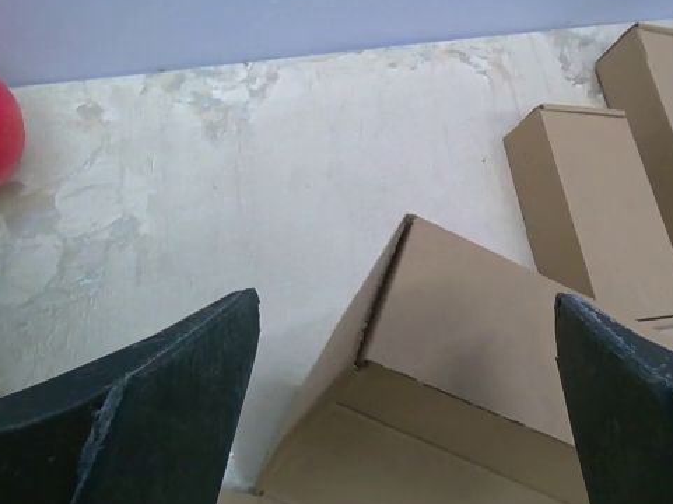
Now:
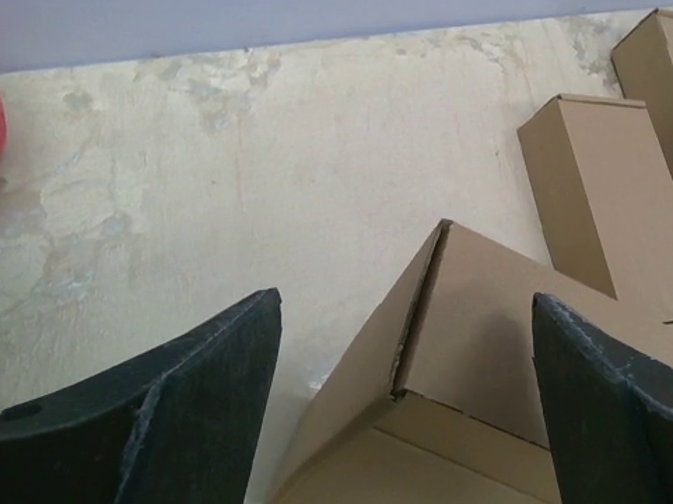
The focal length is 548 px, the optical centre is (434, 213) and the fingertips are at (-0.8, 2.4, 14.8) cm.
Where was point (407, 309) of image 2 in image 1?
[372, 292]
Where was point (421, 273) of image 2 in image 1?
[386, 262]
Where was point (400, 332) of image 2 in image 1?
[365, 311]
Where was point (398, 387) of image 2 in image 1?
[361, 358]
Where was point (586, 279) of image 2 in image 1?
[565, 279]
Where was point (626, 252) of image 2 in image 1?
[603, 254]
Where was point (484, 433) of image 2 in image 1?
[443, 402]
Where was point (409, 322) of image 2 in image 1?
[373, 303]
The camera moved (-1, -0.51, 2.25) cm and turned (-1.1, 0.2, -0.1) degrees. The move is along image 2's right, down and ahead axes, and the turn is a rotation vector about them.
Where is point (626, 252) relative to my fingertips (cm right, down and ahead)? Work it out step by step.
Same point in image 1: (603, 254)
Lens distortion: small
Corrected for the turn = (603, 254) rotated by (1.1, -0.2, 0.1) degrees = (601, 244)
Shift in x = 601 - 626 = -25 px
Pixels from centre = 601 - 434 = 167 px
Depth = (focal length · move right - pixels from centre · move ahead) / shift = (548 · (-1) - 167 · 2.25) / (-25) = (-548 - 375.75) / (-25) = -923.75 / (-25) = 37.0 cm
Right of the camera = (x - centre x) · depth / focal length = (626 - 434) · 37.0 / 548 = 13.0 cm
Down from the camera = (y - centre y) · depth / focal length = (252 - 213) · 37.0 / 548 = 2.6 cm
Offset = (right, down, depth) - fingertips = (13.0, 2.6, 37.0) - (-0.8, 2.4, 14.8) = (13.8, 0.2, 22.2) cm
Would the fingertips close on that exact spot? no
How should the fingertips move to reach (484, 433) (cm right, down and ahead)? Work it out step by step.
Same point in image 1: (443, 402)
Lens distortion: small
Corrected for the turn = (443, 402) rotated by (1.1, -0.2, 0.1) degrees = (441, 390)
Shift in x = 441 - 484 = -43 px
Pixels from centre = 441 - 434 = 7 px
Depth = (focal length · move right - pixels from centre · move ahead) / shift = (548 · (-1) - 7 · 2.25) / (-43) = (-548 - 15.75) / (-43) = -563.75 / (-43) = 13.1 cm
Right of the camera = (x - centre x) · depth / focal length = (484 - 434) · 13.1 / 548 = 1.2 cm
Down from the camera = (y - centre y) · depth / focal length = (433 - 213) · 13.1 / 548 = 5.3 cm
Offset = (right, down, depth) - fingertips = (1.2, 5.3, 13.1) - (-0.8, 2.4, 14.8) = (2.0, 2.9, -1.7) cm
Would the fingertips close on that exact spot? maybe
